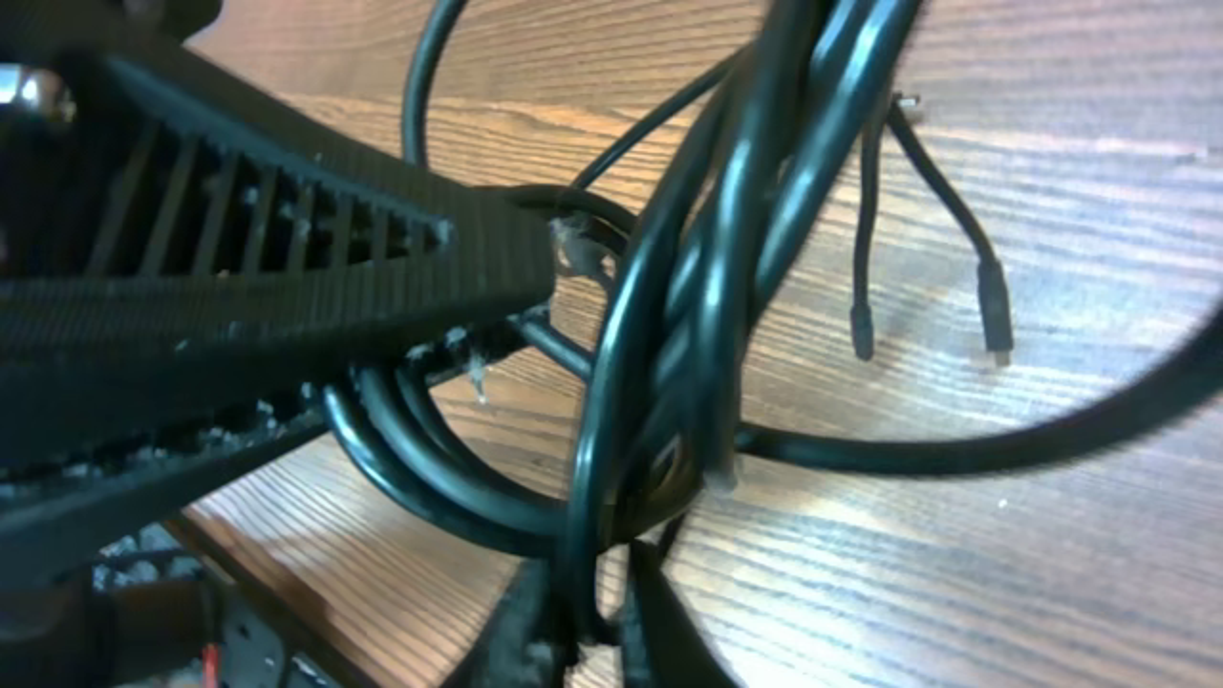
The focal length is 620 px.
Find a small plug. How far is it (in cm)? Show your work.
Pixel: (990, 279)
Endpoints: (990, 261), (1000, 364)
Apparent size = √((1000 − 990)² + (364 − 261)²) = 103 px
Actual size ≈ 4.0 cm
Distance from the camera = focal length × actual size / apparent size = 620 × 4.0 / 103 = 24.1 cm
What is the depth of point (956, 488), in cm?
23.6
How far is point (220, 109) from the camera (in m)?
0.08
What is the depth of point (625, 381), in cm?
7.6
